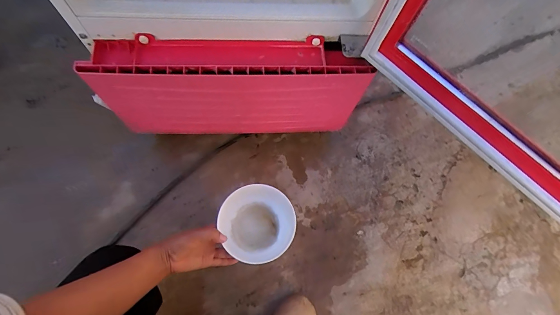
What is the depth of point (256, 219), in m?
0.551
